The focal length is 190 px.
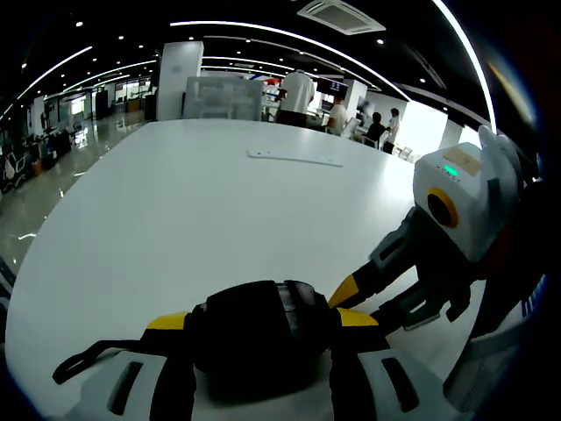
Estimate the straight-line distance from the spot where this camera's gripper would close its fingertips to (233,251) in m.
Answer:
0.103

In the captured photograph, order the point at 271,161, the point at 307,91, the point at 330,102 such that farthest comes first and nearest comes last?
the point at 330,102, the point at 307,91, the point at 271,161

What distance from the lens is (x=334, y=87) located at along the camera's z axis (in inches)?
99.39

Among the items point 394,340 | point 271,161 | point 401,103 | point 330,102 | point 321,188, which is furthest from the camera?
point 401,103

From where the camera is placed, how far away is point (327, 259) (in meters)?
0.222

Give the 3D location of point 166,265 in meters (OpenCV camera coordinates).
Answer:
(-0.111, 0.047, 0.168)

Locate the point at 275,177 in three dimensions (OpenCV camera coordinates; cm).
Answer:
(0.7, -8.7, 36.8)

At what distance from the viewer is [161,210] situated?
0.753ft

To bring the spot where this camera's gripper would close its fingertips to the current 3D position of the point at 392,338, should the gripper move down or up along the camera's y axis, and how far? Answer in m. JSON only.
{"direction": "down", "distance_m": 0.070}

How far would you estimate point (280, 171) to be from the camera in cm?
39.7

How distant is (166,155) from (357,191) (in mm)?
465

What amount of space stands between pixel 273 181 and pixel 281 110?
2.406 metres

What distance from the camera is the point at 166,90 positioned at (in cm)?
272.7

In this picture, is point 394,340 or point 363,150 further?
point 363,150

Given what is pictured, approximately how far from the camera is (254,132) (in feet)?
2.131

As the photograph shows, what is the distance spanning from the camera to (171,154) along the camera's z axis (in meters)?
0.381

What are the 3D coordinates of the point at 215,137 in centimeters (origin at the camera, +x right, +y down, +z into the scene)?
(-18.1, -26.6, 53.0)

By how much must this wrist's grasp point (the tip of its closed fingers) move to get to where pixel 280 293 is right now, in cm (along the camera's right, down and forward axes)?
(0.0, -2.5, -3.4)

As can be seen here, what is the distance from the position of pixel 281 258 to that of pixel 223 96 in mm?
1047

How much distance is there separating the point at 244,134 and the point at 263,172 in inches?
12.47

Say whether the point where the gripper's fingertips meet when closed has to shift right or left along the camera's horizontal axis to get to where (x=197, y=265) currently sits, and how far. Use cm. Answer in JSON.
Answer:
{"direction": "left", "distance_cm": 8.1}

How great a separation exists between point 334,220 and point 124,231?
31.0cm

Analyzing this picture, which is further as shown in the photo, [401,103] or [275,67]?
[275,67]

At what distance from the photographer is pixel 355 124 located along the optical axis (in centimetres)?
259.1

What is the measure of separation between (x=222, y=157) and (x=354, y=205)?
31.1 cm

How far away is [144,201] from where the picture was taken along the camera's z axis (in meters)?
0.235
